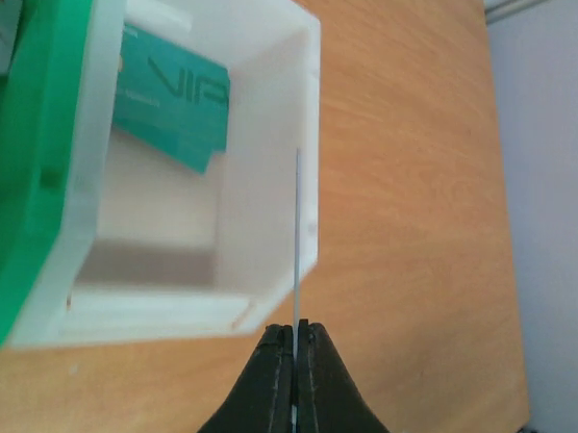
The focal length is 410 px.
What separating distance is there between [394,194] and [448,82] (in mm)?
236

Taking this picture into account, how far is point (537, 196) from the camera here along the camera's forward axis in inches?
25.87

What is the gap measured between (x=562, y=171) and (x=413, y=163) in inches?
13.63

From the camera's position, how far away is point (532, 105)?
26.55 inches

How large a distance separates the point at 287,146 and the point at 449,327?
348 mm

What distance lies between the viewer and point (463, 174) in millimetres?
547

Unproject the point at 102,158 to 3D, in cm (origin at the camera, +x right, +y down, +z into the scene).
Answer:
(-6.4, -2.0, 13.8)

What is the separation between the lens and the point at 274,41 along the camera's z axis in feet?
0.777

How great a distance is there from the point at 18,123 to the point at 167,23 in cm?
10.4

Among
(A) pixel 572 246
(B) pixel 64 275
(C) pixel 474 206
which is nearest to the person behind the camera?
(B) pixel 64 275

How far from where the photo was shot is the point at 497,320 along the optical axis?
57.1 centimetres

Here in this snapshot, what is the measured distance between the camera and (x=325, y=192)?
1.123 feet

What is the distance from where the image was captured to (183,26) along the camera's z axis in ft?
0.736

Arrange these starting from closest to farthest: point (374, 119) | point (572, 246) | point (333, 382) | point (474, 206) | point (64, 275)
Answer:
1. point (333, 382)
2. point (64, 275)
3. point (374, 119)
4. point (474, 206)
5. point (572, 246)

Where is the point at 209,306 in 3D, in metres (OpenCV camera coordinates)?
(-0.039, 0.045, 0.204)

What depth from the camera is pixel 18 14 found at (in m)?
0.185

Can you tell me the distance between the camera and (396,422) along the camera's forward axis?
376 mm

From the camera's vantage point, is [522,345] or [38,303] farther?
[522,345]

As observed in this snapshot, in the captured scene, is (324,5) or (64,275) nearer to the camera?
(64,275)

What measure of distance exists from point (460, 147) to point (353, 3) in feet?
0.839

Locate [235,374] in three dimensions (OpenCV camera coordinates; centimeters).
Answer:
(-3.4, 10.0, 26.1)

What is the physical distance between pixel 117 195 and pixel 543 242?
0.662 meters

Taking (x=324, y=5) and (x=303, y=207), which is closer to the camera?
(x=303, y=207)
